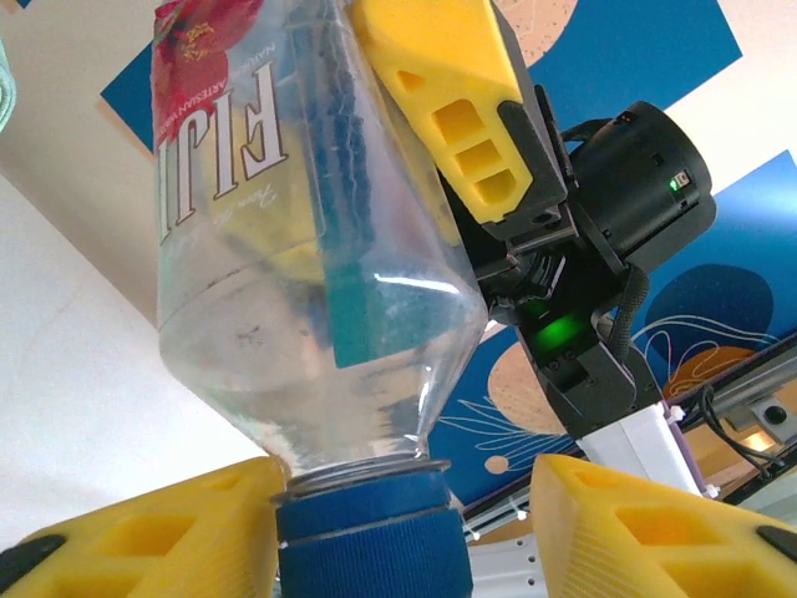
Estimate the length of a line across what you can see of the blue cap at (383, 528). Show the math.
Actual size ≈ 3.0 cm
Opposite edges: (278, 528), (462, 528)
Size in pixels = 462 − 278 = 184 px
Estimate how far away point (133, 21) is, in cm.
54.9
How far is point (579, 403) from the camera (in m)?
0.26
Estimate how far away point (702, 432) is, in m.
0.66
